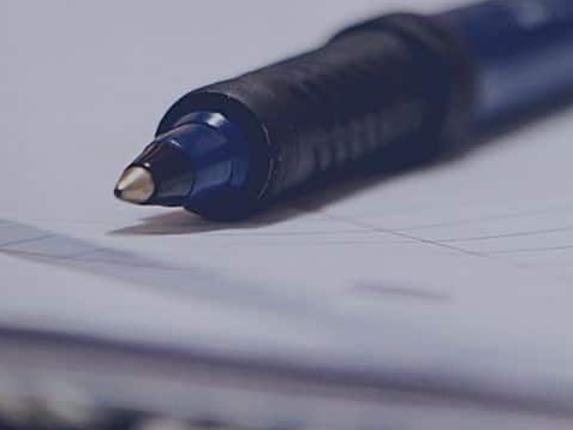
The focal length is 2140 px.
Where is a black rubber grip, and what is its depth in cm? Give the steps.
Location: (346, 103)
Endpoints: (160, 130), (469, 72)
Size in pixels = sqrt((469 - 160)^2 + (130 - 72)^2) = 314 px
Physical size ≈ 2.8 cm
Depth = focal length * physical size / size in pixels = 2140 * 2.8 / 314 = 19.1 cm
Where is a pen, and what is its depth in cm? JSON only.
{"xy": [457, 71], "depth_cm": 20.7}
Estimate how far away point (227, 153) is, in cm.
17.8
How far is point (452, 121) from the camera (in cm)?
20.5
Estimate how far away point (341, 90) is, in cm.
19.0
